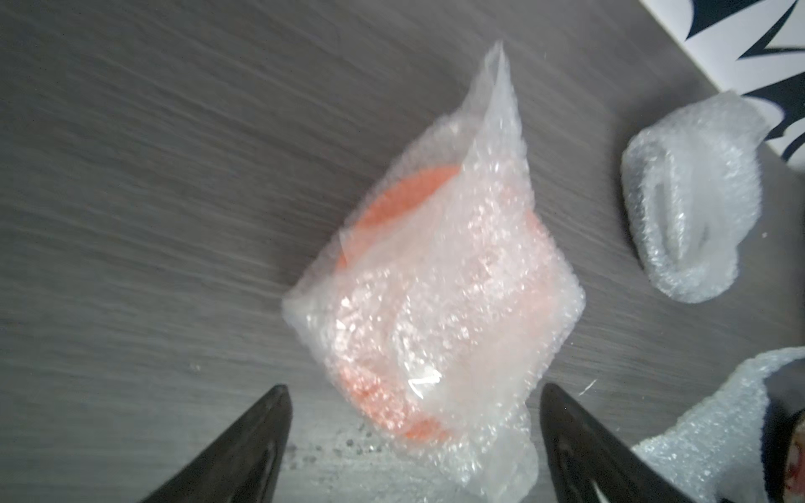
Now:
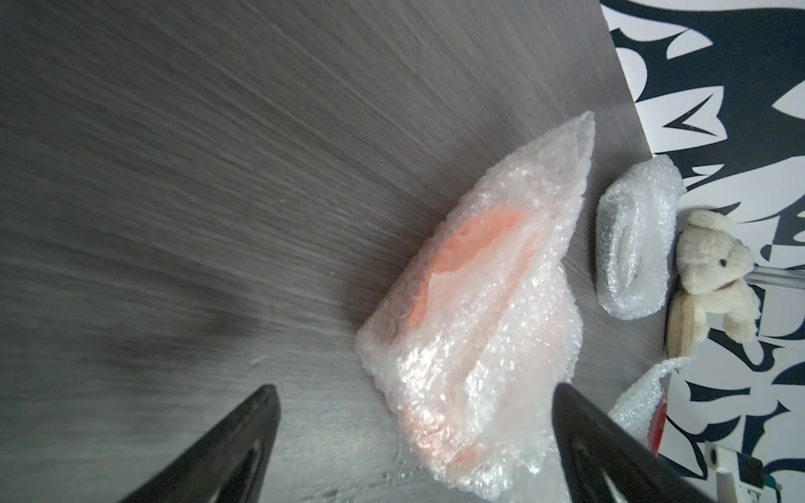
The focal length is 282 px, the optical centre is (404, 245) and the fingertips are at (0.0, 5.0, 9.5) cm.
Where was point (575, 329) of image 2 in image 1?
[567, 301]
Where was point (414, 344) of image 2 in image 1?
[329, 298]
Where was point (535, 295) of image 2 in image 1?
[491, 256]
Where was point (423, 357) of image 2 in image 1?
[339, 311]
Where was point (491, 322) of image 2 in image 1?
[422, 280]
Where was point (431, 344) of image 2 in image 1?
[349, 298]
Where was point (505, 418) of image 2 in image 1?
[463, 390]
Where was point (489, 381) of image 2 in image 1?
[425, 344]
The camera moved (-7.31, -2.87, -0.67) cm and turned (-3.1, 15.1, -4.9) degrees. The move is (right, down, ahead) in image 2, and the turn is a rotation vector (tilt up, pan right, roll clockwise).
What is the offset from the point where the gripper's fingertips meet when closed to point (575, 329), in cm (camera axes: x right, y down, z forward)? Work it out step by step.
In image 1: (567, 301)
Lens distortion: small
With the camera's turn undone = (567, 301) rotated by (3.1, -15.1, 4.9) degrees = (474, 290)
Disparity in x = 474 - 575 = -101 px
Pixels from centre = 474 - 404 = 70 px
Depth = (focal length × move right - pixels from centre × move ahead) / disparity = (282 × (-7.31) - 70 × (-0.67)) / (-101) = (-2061.42 - (-46.9)) / (-101) = -2014.52 / (-101) = 19.9 cm
Right of the camera ≈ 12.0 cm
Down from the camera ≈ 5.6 cm
From the fingertips = (right, down, depth) - fingertips = (12.0, 5.6, 19.9) - (0.0, 5.0, 9.5) = (12.0, 0.6, 10.4) cm
Between the fingers? no
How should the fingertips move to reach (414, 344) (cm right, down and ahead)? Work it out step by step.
In image 1: (329, 298)
Lens distortion: small
With the camera's turn undone = (329, 298) rotated by (3.1, -15.1, 4.9) degrees = (238, 277)
Disparity in x = 238 - 414 = -176 px
Pixels from centre = 238 - 404 = -166 px
Depth = (focal length × move right - pixels from centre × move ahead) / disparity = (282 × (-7.31) - (-166) × (-0.67)) / (-176) = (-2061.42 - 111.22) / (-176) = -2172.64 / (-176) = 12.3 cm
Right of the camera ≈ 0.4 cm
Down from the camera ≈ 4.1 cm
From the fingertips = (right, down, depth) - fingertips = (0.4, 4.1, 12.3) - (0.0, 5.0, 9.5) = (0.4, -0.9, 2.8) cm
Between the fingers? no
